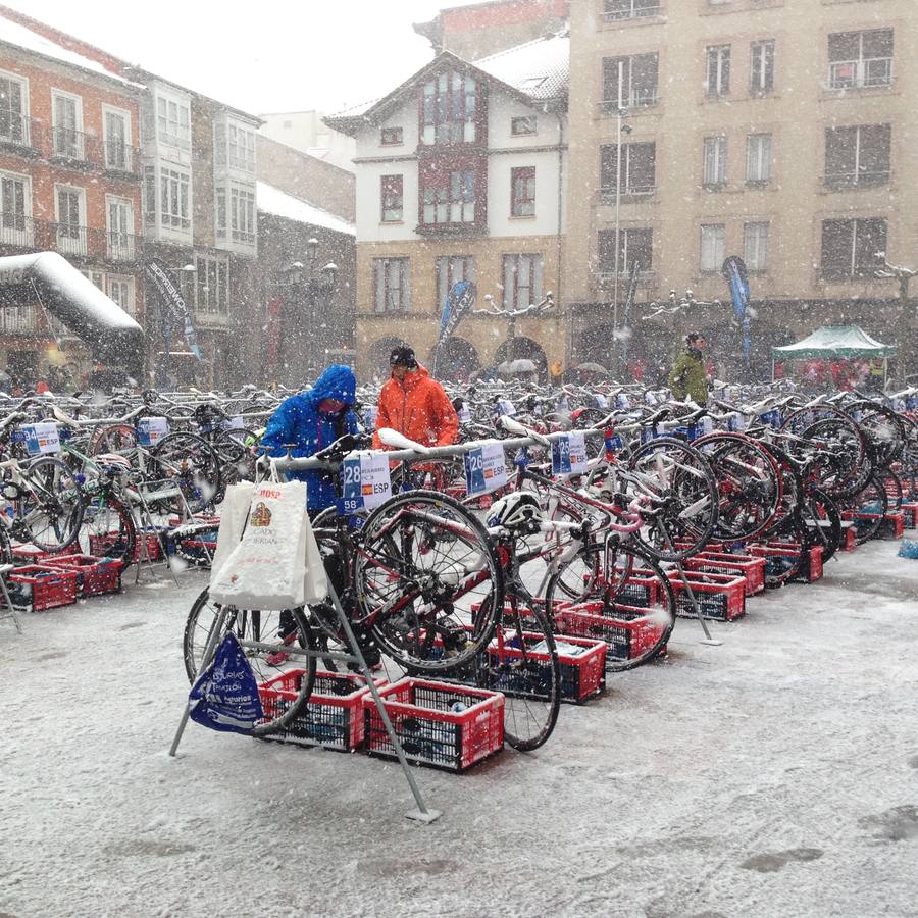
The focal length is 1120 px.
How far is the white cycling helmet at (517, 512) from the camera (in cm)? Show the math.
Edges: (487, 512), (541, 512)
Physical size ≈ 25.0 cm
Size in pixels = 541 - 487 = 54 px
Depth = focal length · physical size / size in pixels = 1120 · 25.0 / 54 = 518.5 cm
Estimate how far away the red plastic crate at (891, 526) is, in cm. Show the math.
Edges: (895, 511), (895, 539)
Physical size ≈ 29.5 cm
Size in pixels = 539 - 511 = 28 px
Depth = focal length · physical size / size in pixels = 1120 · 29.5 / 28 = 1180.0 cm
